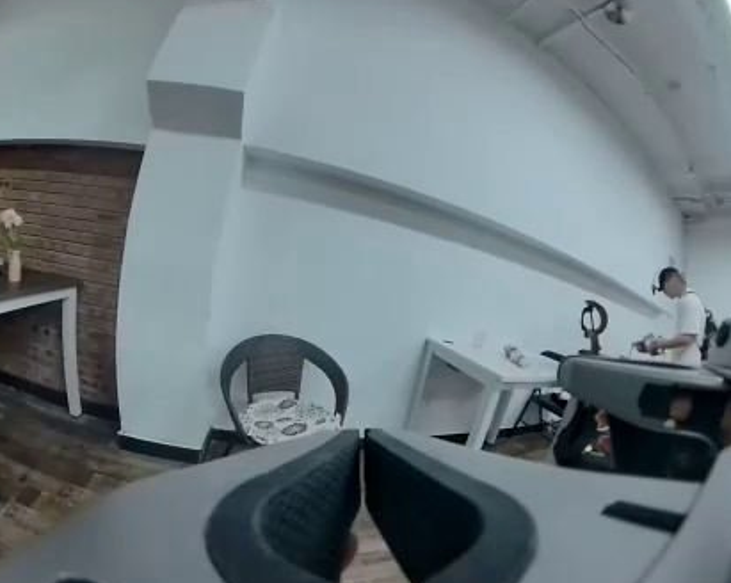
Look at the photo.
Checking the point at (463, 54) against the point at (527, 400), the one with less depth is the point at (463, 54).
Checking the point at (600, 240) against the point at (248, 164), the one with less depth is the point at (248, 164).
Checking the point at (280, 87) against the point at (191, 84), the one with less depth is the point at (191, 84).
